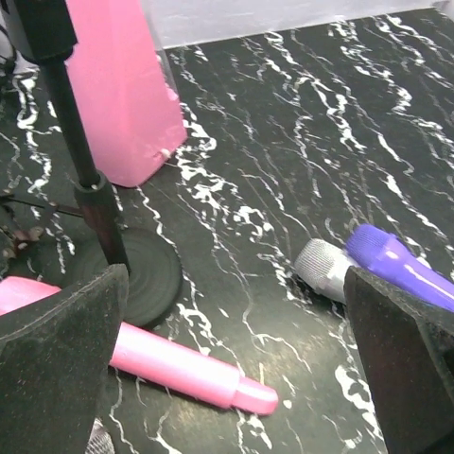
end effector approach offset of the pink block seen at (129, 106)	0.228 m
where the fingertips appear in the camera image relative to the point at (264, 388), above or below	above
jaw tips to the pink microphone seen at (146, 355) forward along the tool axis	0.025 m
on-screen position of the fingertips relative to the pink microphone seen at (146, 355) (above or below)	above
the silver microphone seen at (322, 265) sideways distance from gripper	0.075 m to the right
